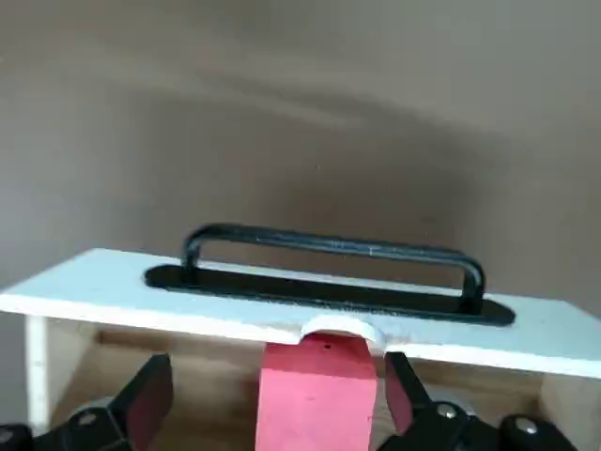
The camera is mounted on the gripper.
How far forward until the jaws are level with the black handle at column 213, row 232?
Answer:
4.6 centimetres
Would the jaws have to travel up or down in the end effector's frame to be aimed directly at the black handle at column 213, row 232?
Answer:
up
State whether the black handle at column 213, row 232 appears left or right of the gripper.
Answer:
left
